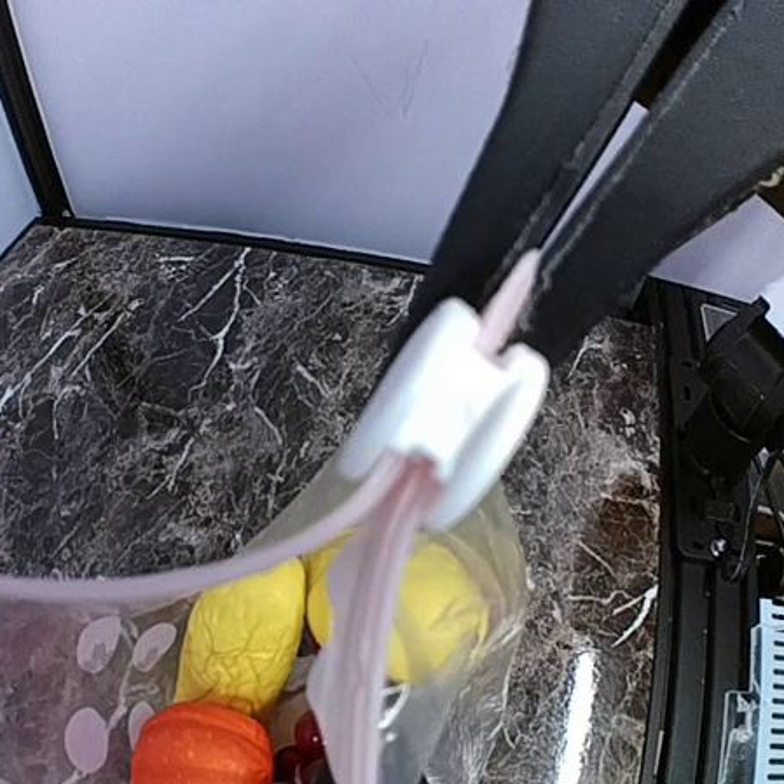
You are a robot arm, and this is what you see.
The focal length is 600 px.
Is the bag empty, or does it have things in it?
It has things in it

Depth of the white slider seen at [446, 405] from the viewer? Measure in centimeters.
4.2 cm

Vertically, in the gripper's view, how far is the white slider seen at [446, 405] from the jaws' center line? Measure in centimeters.
up: 7.1 cm

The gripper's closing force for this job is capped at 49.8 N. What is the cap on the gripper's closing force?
49.8 N

What's the sideways correction so the jaws line up with the white slider seen at [446, 405]? Measure in centimeters.
right: 0.4 cm

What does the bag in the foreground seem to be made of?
It seems to be made of clear, flexible plastic.

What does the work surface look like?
It is a dark, marble-patterned surface with pale veins.

